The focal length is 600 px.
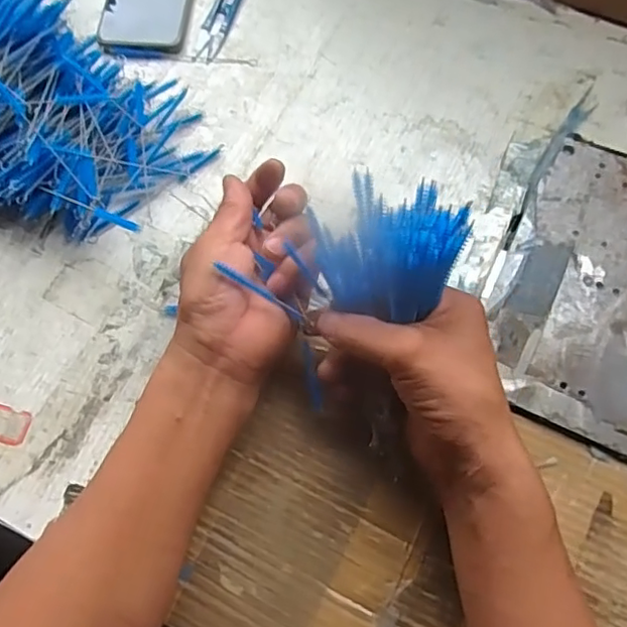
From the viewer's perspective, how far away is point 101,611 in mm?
312

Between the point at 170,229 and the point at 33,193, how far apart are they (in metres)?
0.103

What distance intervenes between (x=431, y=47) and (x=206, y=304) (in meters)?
0.349

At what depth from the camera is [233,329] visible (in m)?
0.356

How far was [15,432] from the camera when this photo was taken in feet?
1.314

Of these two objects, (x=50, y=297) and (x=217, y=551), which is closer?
(x=217, y=551)

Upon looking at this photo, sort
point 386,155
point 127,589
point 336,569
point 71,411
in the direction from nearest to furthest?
point 127,589, point 336,569, point 71,411, point 386,155

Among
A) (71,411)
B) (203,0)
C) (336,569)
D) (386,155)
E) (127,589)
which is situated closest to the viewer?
(127,589)

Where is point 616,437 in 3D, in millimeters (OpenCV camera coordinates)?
(193, 79, 393)

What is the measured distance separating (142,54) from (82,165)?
0.152 meters

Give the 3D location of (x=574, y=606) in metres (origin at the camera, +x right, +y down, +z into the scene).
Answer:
(0.126, 0.142, 0.298)

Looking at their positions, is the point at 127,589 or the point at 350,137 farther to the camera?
the point at 350,137

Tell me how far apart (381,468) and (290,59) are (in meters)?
0.367

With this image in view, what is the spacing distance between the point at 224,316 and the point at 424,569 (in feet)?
0.640

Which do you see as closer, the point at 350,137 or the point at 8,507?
the point at 8,507

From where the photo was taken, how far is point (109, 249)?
18.06 inches

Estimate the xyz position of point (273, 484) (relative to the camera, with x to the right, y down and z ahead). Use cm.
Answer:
(-2.6, 11.0, 38.9)

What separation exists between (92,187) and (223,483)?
234 mm

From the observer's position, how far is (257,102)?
1.702ft

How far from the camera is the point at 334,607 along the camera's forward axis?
1.175 feet

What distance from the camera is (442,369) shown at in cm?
31.6

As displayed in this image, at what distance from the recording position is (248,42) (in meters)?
0.549

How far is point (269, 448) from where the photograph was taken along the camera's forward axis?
397 millimetres
